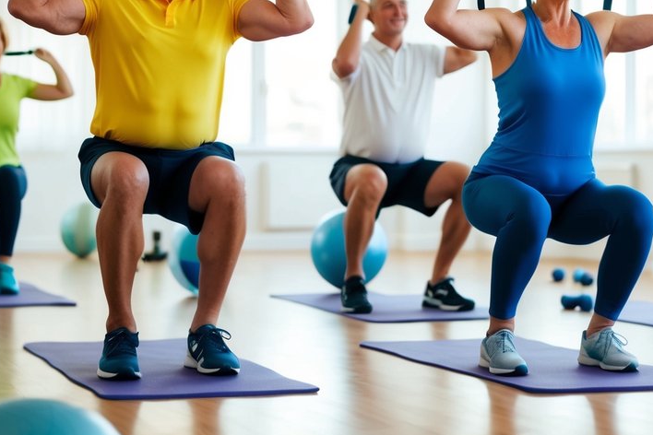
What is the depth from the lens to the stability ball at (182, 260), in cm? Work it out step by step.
Edges: (184, 227), (184, 288)
Physical span parallel to the image plane ≈ 26.4 cm
Span in pixels = 288 - 227 = 61 px
Focal length ≈ 1240 px
Distance = focal length · physical span / span in pixels = 1240 · 26.4 / 61 = 536.7 cm
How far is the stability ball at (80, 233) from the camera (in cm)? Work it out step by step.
Edges: (83, 201), (81, 258)
Physical span parallel to the image plane ≈ 35.5 cm
Span in pixels = √((83 - 81)² + (258 - 201)²) = 57 px
Distance = focal length · physical span / span in pixels = 1240 · 35.5 / 57 = 772.3 cm
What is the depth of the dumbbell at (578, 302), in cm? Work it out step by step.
Edges: (560, 300), (593, 303)
Physical span parallel to the image plane ≈ 13.1 cm
Span in pixels = √((593 - 560)² + (303 - 300)²) = 33 px
Distance = focal length · physical span / span in pixels = 1240 · 13.1 / 33 = 492.2 cm
